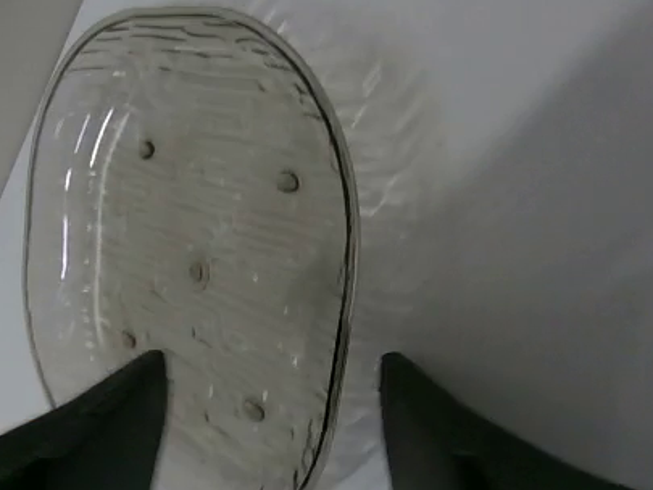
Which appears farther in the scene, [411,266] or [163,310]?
[163,310]

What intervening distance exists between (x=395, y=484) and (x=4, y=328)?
0.22 m

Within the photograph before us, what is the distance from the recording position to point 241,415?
17.9 centimetres

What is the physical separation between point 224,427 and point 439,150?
10.3 cm

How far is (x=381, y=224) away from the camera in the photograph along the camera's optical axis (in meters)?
0.15

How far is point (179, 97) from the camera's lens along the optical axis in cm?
19.1

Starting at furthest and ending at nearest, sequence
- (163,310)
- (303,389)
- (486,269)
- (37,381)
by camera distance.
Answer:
(37,381), (163,310), (303,389), (486,269)

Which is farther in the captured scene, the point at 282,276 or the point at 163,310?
the point at 163,310

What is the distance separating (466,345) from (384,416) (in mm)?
25

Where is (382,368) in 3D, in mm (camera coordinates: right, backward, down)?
(13, -145, 28)

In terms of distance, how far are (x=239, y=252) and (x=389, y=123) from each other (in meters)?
0.06

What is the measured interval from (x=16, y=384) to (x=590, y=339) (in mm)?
243

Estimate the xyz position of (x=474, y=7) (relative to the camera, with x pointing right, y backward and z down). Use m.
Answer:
(0.030, -0.134, -0.049)

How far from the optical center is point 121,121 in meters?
0.21

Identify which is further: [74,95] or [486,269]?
[74,95]

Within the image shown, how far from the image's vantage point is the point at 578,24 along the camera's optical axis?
12.1cm

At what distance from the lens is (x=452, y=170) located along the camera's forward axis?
0.14 m

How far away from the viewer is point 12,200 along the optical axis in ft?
0.87

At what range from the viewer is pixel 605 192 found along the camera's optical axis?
0.12 meters

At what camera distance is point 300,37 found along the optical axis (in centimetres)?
15.9

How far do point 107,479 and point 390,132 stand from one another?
9.4 centimetres

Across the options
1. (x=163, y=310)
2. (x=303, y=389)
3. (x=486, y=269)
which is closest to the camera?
(x=486, y=269)

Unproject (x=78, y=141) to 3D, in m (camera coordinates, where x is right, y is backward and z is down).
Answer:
(-0.090, -0.227, -0.037)
